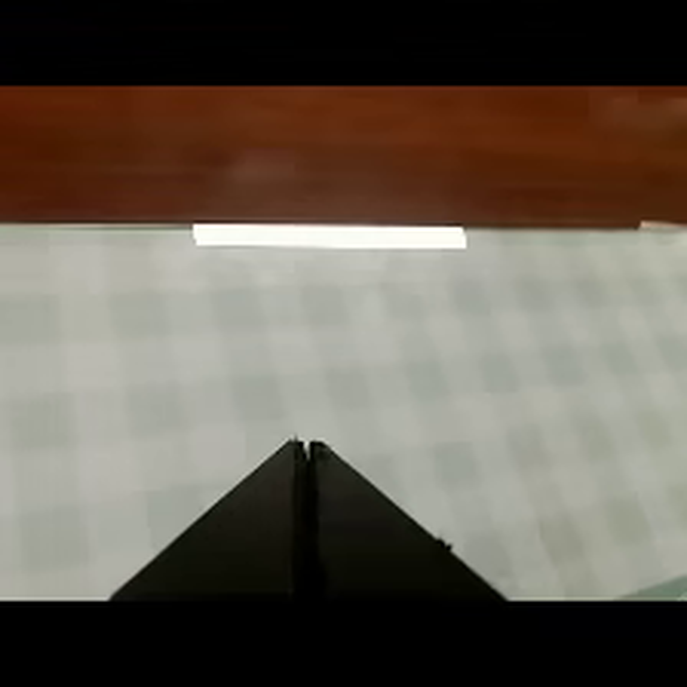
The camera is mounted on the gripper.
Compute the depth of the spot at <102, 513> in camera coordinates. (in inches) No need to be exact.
18 in
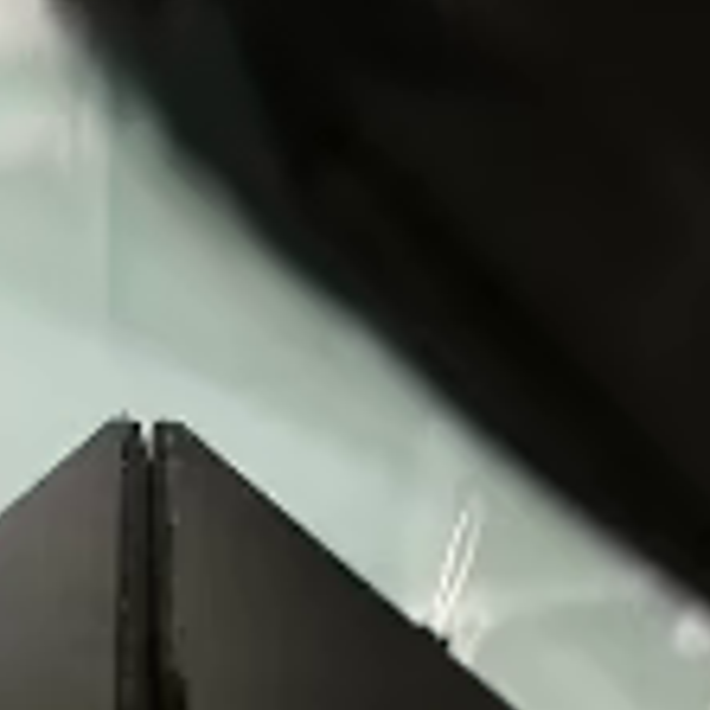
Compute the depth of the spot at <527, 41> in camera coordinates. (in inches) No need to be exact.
15 in
